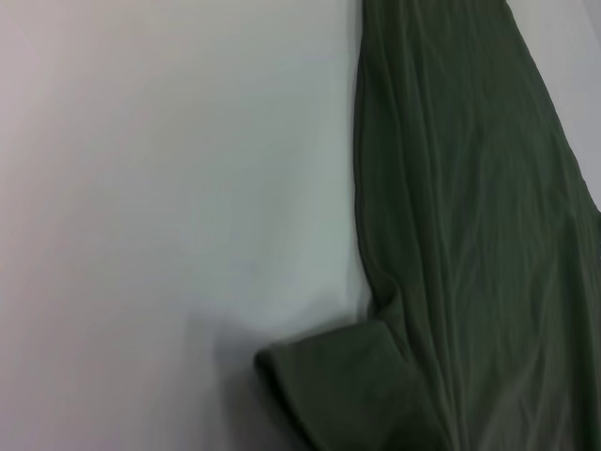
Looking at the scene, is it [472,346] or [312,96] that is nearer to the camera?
[312,96]

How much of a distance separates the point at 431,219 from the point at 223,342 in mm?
146

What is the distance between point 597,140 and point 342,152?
26.83 inches

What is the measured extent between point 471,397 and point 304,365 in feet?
0.402

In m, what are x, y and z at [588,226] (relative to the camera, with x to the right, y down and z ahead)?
(0.321, -0.002, 0.631)

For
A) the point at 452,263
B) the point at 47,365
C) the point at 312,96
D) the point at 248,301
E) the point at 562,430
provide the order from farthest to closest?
1. the point at 562,430
2. the point at 452,263
3. the point at 312,96
4. the point at 248,301
5. the point at 47,365

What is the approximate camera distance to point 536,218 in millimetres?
486

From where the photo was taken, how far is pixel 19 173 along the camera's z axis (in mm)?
139

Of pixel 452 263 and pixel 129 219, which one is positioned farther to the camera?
pixel 452 263

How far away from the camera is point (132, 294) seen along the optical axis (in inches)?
6.22

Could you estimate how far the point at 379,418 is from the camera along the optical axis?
230 millimetres

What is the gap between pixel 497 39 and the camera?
493 millimetres

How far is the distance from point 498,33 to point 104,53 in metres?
0.421

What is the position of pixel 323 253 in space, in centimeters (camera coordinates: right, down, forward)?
(1.2, 1.0, 23.5)

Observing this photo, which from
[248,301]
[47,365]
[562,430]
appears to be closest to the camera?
[47,365]

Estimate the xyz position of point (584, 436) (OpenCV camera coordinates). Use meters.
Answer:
(0.231, 0.165, 0.458)

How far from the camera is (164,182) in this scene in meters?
0.175

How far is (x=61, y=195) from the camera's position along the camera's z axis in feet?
0.483

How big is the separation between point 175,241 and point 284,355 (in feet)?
0.188

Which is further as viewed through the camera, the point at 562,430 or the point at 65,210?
the point at 562,430

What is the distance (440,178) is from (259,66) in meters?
0.153

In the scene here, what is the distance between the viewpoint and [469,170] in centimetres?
38.1

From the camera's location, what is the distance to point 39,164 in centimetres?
14.4
